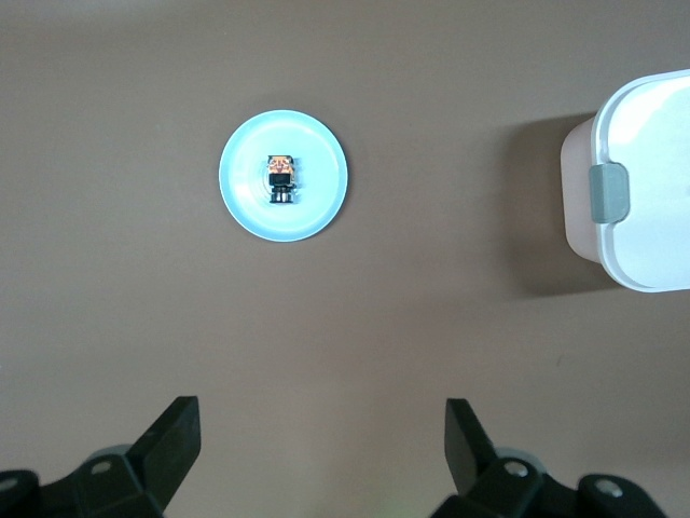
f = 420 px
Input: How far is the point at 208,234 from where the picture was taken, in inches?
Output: ~24.7 in
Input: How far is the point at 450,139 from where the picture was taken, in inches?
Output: ~23.7 in
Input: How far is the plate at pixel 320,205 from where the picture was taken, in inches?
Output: ~24.0 in
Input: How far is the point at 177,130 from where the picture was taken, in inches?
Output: ~24.0 in
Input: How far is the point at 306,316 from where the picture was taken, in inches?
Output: ~25.1 in
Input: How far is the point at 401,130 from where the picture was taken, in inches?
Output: ~23.7 in
